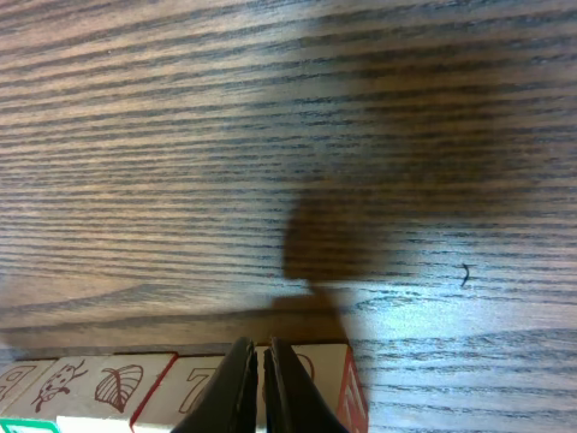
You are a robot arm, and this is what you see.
What's the distance from my viewpoint to the point at (131, 201), in metres? Tell me briefly.
Answer: The depth of the point at (131, 201) is 0.112 m.
Which would the camera see as farther away: the point at (46, 76) or the point at (563, 135)? Use a full sentence.
Answer: Out of the point at (46, 76) and the point at (563, 135), the one further from the camera is the point at (46, 76).
what's the real distance the point at (563, 135) to the point at (251, 375)
Report lengths in metres. Use a full sentence.
Answer: distance from the point at (563, 135) to the point at (251, 375) is roughly 0.081 m
Could you work out the distance between the point at (245, 348) and the point at (409, 229), in metres? Use a full sentence.
Answer: The real-world distance between the point at (245, 348) and the point at (409, 229) is approximately 0.047 m.
Where along the depth axis is the point at (409, 229), counting from the camera, in metres? Tell me briefly.
Answer: The point at (409, 229) is at a depth of 0.095 m.
